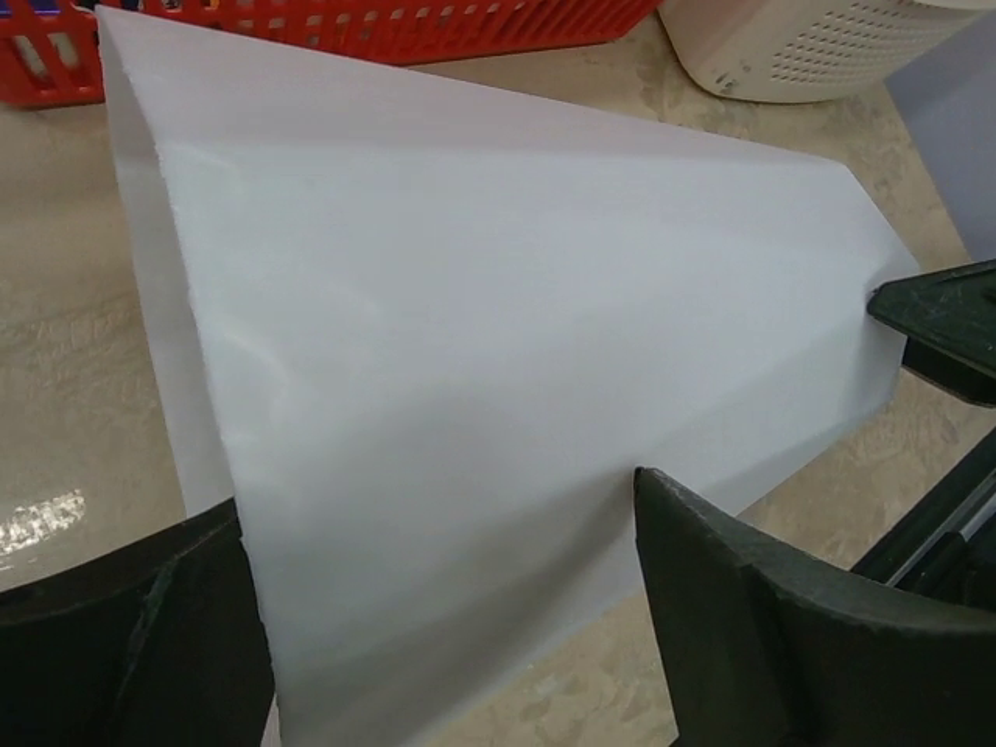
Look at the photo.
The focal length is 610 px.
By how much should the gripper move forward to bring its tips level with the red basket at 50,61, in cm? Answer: Approximately 18.4 centimeters
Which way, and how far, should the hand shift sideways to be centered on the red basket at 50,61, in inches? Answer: Left by 7.1 inches
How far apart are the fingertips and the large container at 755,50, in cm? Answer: Approximately 41.3 centimeters
